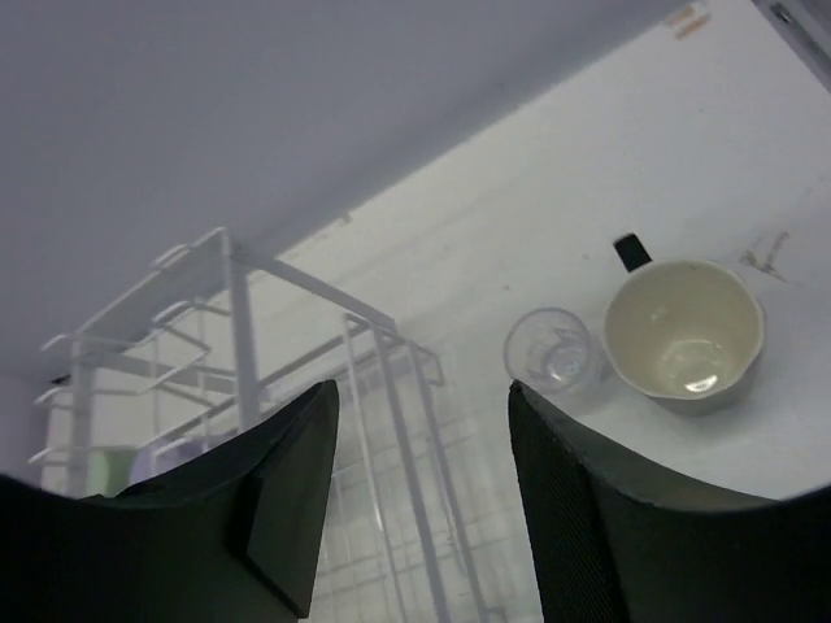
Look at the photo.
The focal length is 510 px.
Q: How far ahead, along the approach direction, is the glossy black handle from the gripper fingers? A rough figure will do.
A: around 18 cm
Q: how much do we shift the wrist sideways to center the fingers on the glossy black handle
A rough figure will do.
A: 14 cm right
